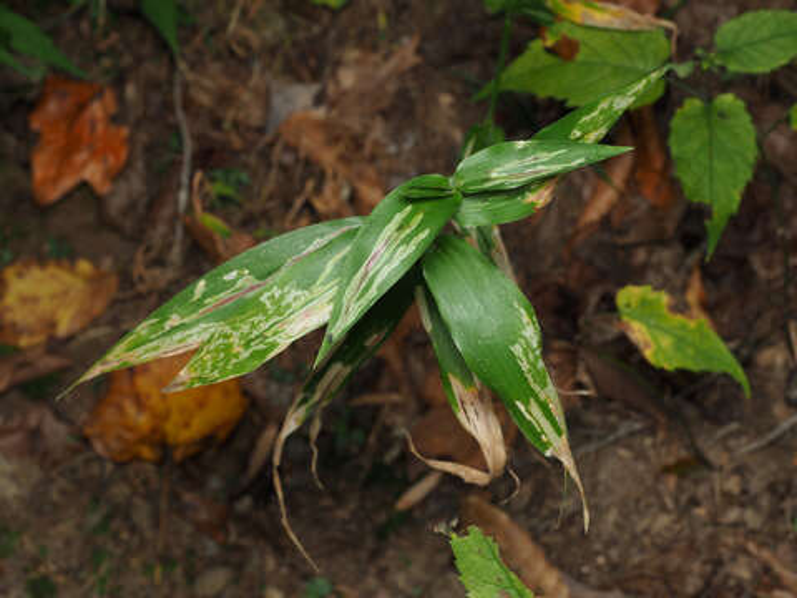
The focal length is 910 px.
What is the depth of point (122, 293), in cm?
43.6
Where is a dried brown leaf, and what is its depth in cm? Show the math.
Pixel: (75, 138)
Endpoints: (57, 200), (82, 82)
Size in pixels = √((82 - 57)² + (200 - 82)²) = 121 px
True size ≈ 5.8 cm
Depth = focal length · true size / size in pixels = 910 · 5.8 / 121 = 43.6 cm
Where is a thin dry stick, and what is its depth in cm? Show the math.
Pixel: (183, 166)
Endpoints: (180, 263), (181, 67)
Size in pixels = √((181 - 180)² + (263 - 67)²) = 196 px
True size ≈ 9.4 cm
Depth = focal length · true size / size in pixels = 910 · 9.4 / 196 = 43.6 cm
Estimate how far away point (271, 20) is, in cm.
45.2
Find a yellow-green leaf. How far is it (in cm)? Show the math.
Pixel: (674, 336)
Endpoints: (616, 298), (749, 386)
Size in pixels = √((749 - 616)² + (386 - 298)²) = 159 px
True size ≈ 6.3 cm
Depth = focal length · true size / size in pixels = 910 · 6.3 / 159 = 36.1 cm
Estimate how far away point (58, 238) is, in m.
0.44
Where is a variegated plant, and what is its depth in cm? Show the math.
Pixel: (387, 284)
Endpoints: (83, 379), (626, 150)
Size in pixels = √((626 - 83)² + (379 - 150)²) = 589 px
True size ≈ 19.7 cm
Depth = focal length · true size / size in pixels = 910 · 19.7 / 589 = 30.4 cm
